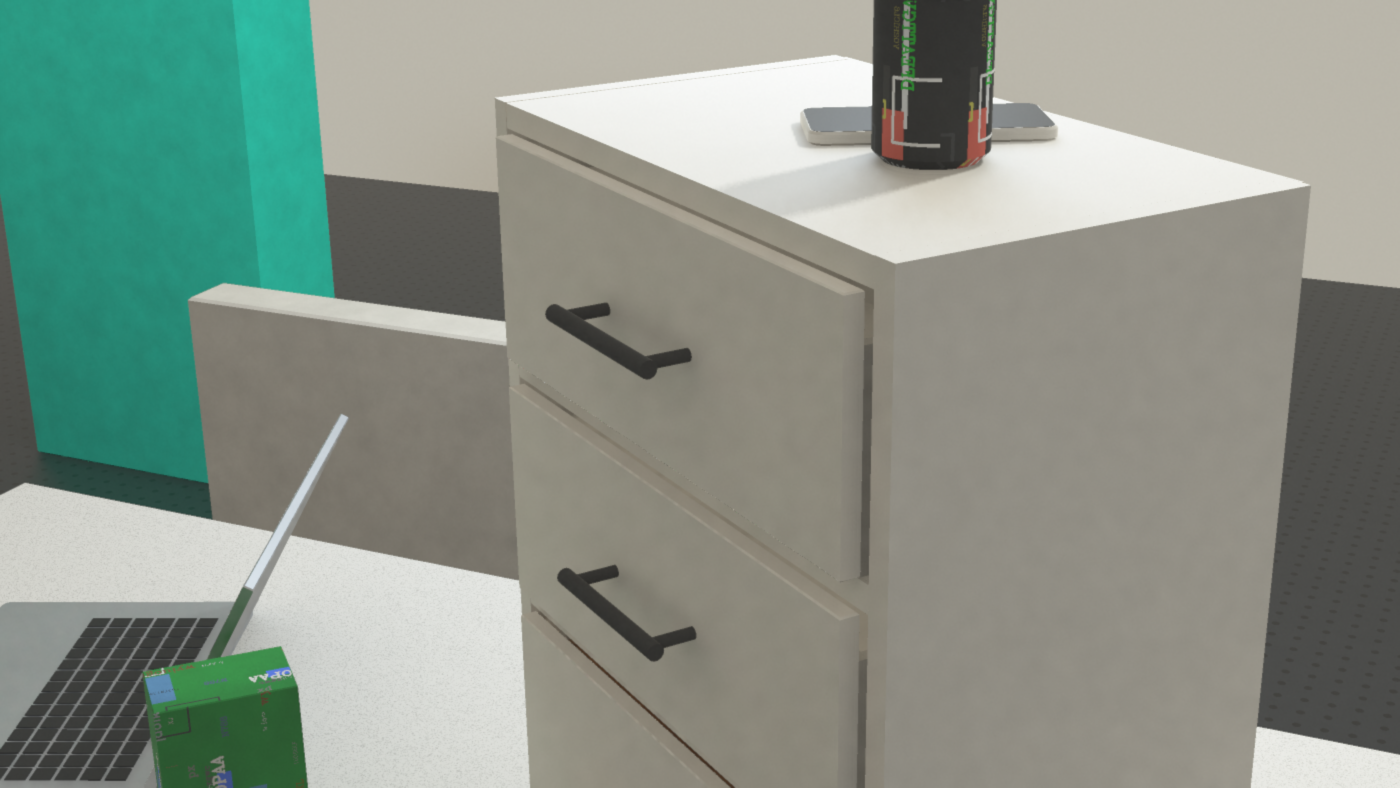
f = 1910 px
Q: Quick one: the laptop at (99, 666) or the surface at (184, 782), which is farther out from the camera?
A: The laptop at (99, 666).
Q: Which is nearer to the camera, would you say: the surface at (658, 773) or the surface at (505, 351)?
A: The surface at (658, 773).
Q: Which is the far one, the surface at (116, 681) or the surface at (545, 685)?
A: The surface at (116, 681).
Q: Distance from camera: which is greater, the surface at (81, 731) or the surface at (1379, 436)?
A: The surface at (1379, 436).
